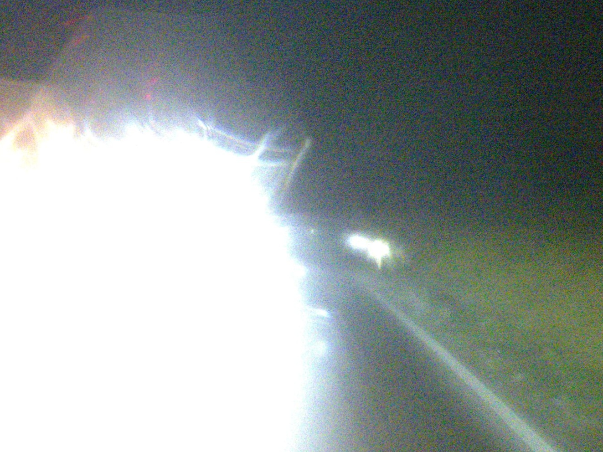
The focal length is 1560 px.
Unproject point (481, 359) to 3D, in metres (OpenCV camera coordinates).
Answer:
(1.93, 1.42, 16.63)

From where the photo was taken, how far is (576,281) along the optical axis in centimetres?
2331

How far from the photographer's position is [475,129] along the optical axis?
53.2 m

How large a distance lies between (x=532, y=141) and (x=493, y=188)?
20.7 ft

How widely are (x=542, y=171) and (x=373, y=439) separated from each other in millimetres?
27516

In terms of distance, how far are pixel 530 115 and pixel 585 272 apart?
660 inches

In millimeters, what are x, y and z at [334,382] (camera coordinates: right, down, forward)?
(296, 1397, 13991)

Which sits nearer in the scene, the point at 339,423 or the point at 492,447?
the point at 492,447

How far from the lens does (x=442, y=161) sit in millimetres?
73309

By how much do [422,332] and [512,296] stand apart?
5.75 m

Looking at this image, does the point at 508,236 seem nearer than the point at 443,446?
No

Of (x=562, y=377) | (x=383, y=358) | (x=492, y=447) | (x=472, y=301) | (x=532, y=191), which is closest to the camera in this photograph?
(x=492, y=447)

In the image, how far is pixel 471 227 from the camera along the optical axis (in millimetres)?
41612

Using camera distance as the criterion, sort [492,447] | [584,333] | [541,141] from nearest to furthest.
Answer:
[492,447] → [584,333] → [541,141]

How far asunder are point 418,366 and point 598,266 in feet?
26.8

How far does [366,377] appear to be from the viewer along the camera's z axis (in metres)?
14.6

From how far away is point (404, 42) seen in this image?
67861mm

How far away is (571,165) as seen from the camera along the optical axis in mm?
35234

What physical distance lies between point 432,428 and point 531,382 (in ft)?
10.5

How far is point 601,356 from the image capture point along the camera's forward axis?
1644 centimetres

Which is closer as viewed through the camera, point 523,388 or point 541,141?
point 523,388

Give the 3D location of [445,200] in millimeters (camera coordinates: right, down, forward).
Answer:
(5437, -977, 59064)

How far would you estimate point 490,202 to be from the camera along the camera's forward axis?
4091cm
